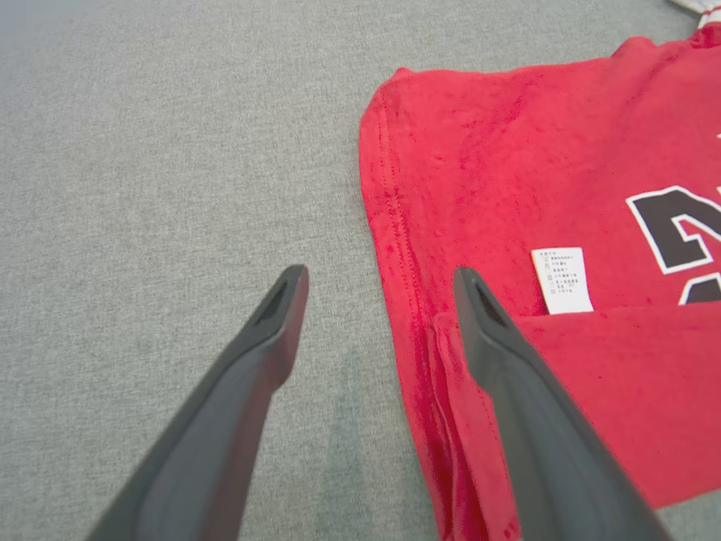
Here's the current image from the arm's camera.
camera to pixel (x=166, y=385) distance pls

roughly 173 mm

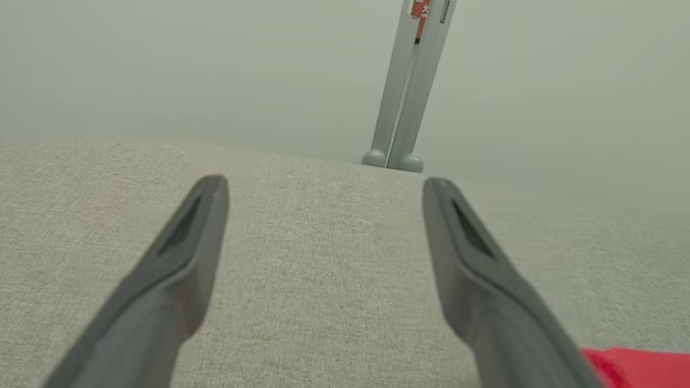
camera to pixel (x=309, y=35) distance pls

roughly 735 mm

